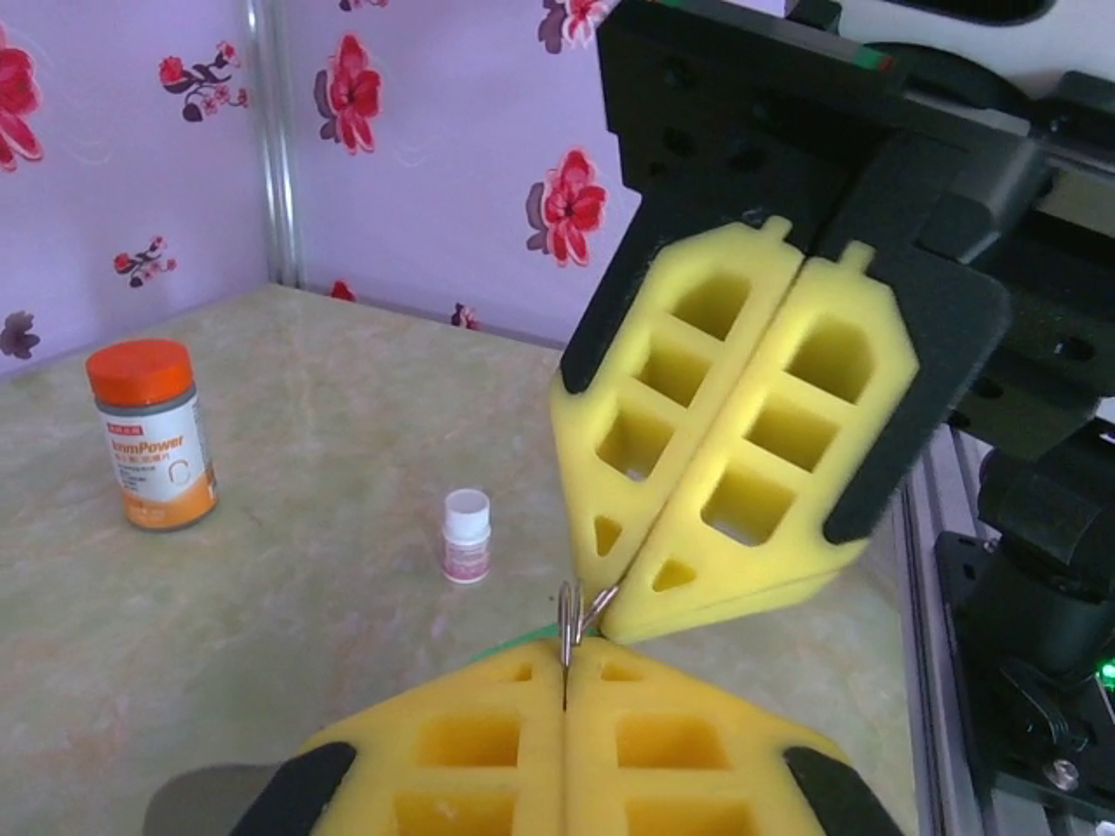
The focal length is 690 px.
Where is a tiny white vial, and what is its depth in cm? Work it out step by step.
Position in the image: (466, 556)
Edge pixels: (464, 583), (468, 489)
Size in the image = sqrt((468 - 464)^2 + (583 - 489)^2) = 94 px
Real size ≈ 5.7 cm
Distance = focal length * real size / size in the image = 690 * 5.7 / 94 = 41.8 cm
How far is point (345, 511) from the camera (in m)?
0.457
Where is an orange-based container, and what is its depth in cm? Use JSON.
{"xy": [141, 378], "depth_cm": 37.3}
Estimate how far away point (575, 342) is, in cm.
11.0
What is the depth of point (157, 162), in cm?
67.6
